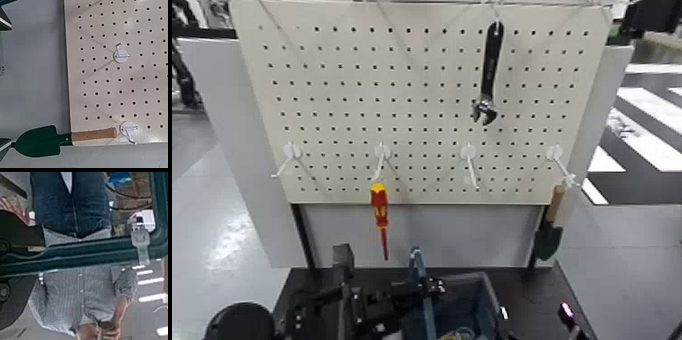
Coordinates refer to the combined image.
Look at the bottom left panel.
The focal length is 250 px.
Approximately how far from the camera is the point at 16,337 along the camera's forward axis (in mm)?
4454

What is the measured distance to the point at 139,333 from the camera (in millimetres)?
3326

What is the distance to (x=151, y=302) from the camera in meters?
3.673

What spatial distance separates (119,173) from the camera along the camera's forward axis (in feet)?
7.145

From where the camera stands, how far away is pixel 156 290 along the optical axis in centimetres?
350.0
